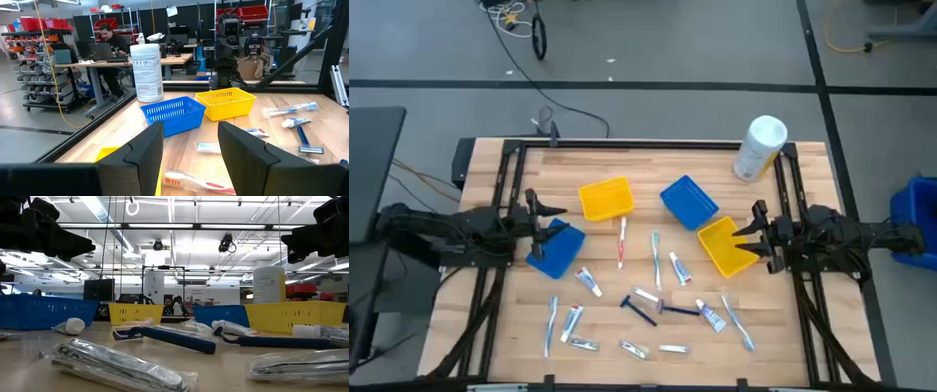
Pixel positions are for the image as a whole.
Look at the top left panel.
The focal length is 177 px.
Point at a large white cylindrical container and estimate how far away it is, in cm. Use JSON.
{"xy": [148, 73], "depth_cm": 64.4}
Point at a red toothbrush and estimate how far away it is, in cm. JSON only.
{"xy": [199, 182], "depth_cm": 30.5}
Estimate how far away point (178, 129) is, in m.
0.45
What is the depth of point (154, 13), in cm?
372.1
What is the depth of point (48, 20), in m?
2.90
